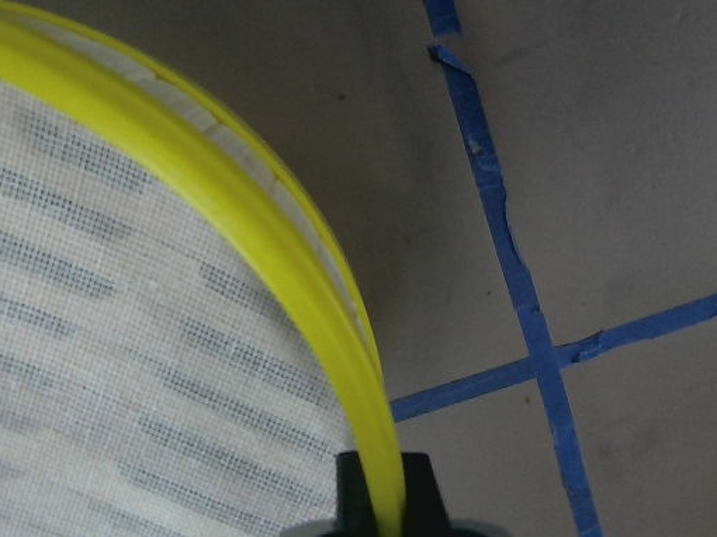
Looking at this photo, what's the depth of the spot at pixel (592,484)?
roughly 0.286 m

Looking at this photo, what's the depth of the spot at pixel (238,218)?
roughly 0.105 m

Looking at this photo, what's the depth of the spot at pixel (630,186)?
roughly 0.251 m

Looking at this photo, what's the depth of the spot at pixel (637,402)?
roughly 0.277 m

